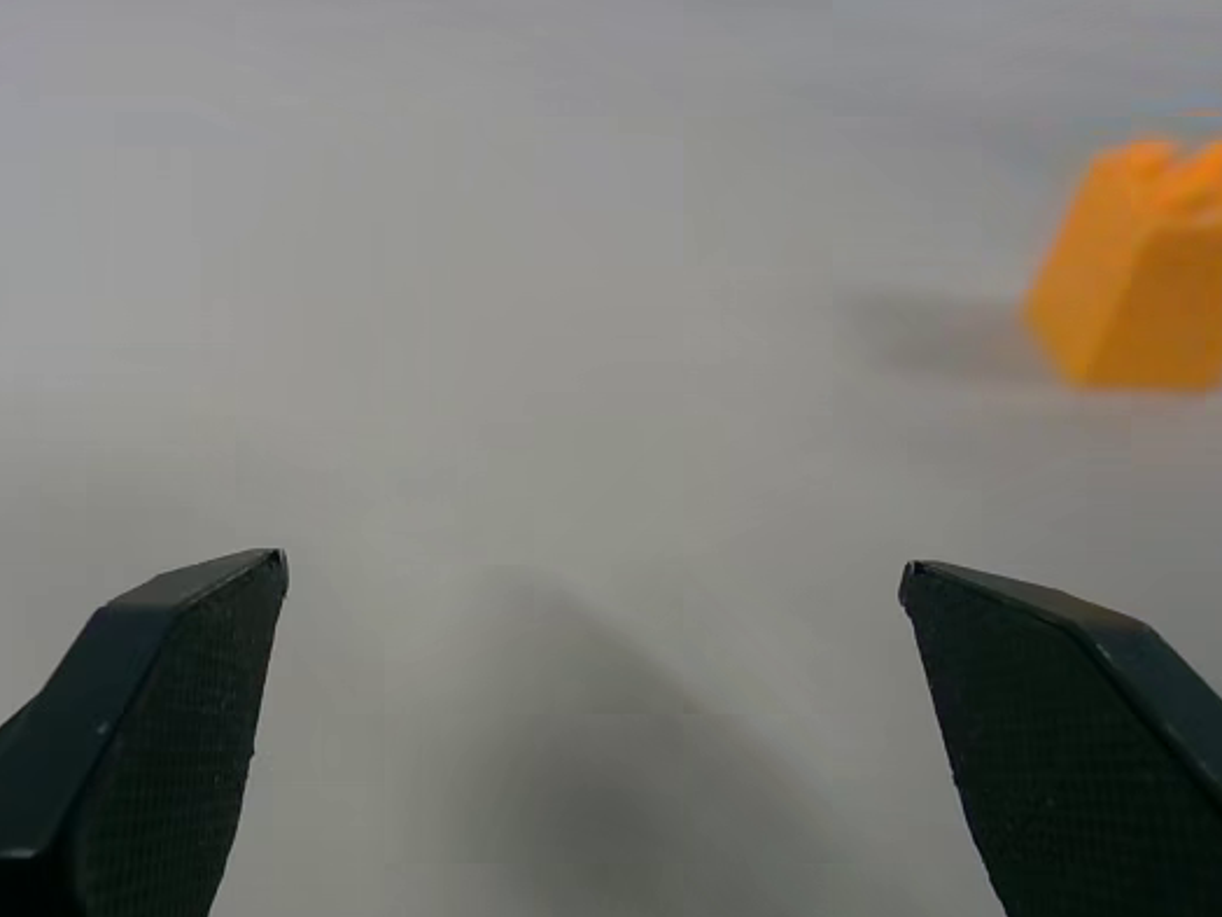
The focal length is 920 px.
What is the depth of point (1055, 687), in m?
0.07
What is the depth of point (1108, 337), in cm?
18.4
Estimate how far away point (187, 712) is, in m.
0.07
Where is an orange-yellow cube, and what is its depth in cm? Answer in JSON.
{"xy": [1155, 257], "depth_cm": 17.5}
